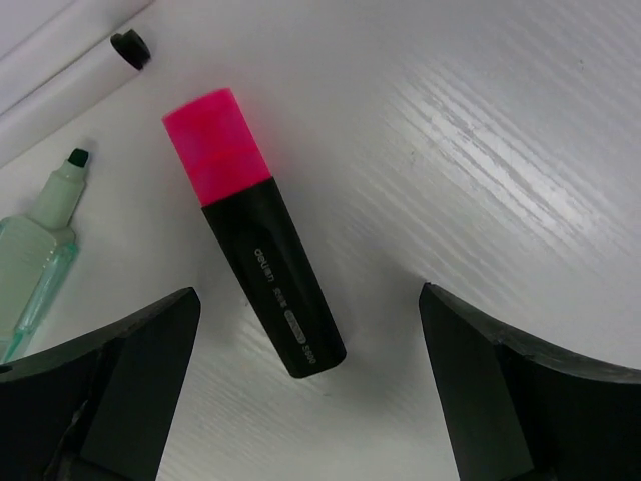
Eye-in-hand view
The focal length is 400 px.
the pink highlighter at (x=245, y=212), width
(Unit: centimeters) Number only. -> 2.6
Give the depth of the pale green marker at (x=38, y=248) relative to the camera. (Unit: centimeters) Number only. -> 14.5
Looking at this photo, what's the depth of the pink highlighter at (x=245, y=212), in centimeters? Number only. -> 13.2
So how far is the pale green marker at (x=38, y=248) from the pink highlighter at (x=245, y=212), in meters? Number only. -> 0.081
